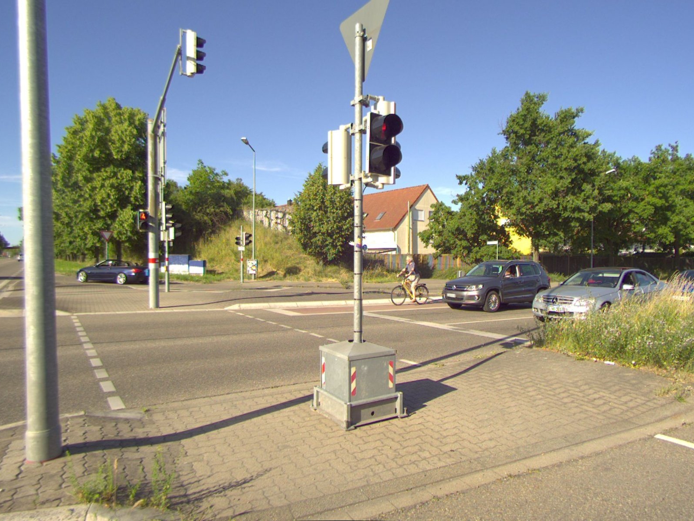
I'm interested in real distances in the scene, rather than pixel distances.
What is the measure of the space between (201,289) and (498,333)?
14.3 meters

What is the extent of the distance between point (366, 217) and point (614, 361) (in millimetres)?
52606

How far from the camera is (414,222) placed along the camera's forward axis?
54.8m

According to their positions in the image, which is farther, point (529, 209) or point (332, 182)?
point (529, 209)

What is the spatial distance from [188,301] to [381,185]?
11.6 meters

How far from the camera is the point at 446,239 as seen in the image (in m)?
36.4

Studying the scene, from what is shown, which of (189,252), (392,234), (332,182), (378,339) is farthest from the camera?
(392,234)

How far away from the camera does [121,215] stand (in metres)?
29.4

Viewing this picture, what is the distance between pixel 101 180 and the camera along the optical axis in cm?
3034

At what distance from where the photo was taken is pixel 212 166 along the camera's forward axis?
144ft

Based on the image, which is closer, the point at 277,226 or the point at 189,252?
the point at 189,252

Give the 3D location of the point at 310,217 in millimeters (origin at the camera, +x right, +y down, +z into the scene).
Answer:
(-2535, -2841, 29600)

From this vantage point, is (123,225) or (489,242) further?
(489,242)

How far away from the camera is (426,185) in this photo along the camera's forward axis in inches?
2213

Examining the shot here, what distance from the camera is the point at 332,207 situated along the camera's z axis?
27725mm

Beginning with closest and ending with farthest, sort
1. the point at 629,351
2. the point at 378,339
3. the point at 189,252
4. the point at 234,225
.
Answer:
the point at 629,351 → the point at 378,339 → the point at 189,252 → the point at 234,225

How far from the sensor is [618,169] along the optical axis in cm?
3747

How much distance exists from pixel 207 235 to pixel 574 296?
29706mm

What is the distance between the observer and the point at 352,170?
4.18m

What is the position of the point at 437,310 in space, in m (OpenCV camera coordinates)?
(2.84, 1.50, 13.45)

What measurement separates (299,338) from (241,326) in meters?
2.31

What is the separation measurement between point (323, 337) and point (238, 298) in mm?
7126

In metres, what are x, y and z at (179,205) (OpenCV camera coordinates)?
(-15.92, -5.02, 40.44)
